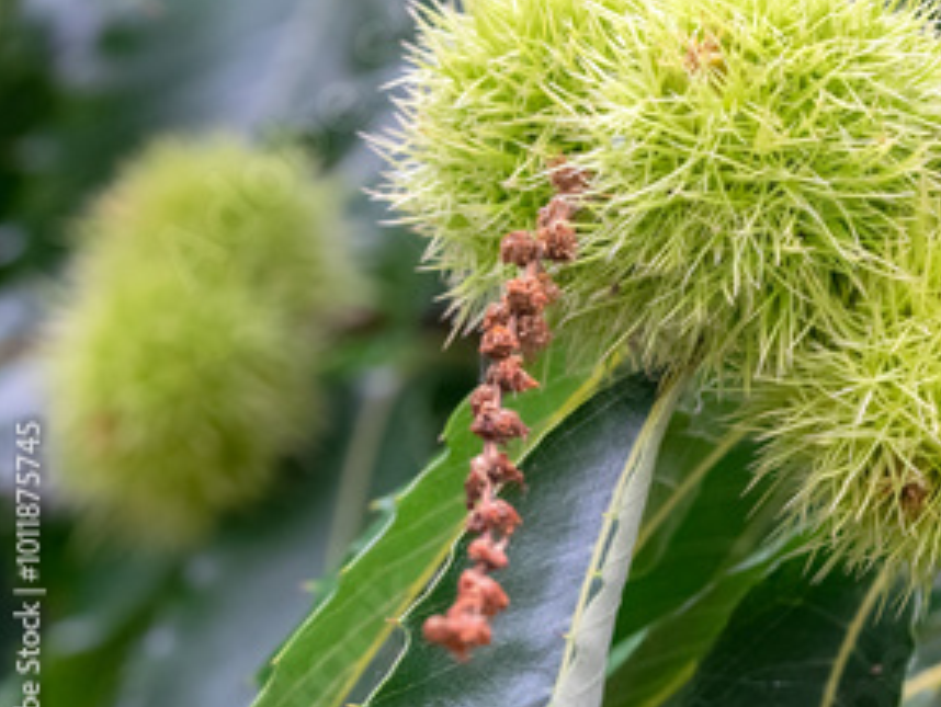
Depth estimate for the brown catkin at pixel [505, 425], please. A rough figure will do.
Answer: 299 mm
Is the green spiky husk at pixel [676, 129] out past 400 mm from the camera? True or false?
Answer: False
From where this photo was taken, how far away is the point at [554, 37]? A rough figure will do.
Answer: 323 mm
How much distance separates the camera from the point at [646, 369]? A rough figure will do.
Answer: 331 mm
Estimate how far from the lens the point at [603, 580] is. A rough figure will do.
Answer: 312 mm
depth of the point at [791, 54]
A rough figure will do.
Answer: 317 mm
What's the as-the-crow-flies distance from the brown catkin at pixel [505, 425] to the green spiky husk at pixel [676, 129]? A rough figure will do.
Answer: 47 mm
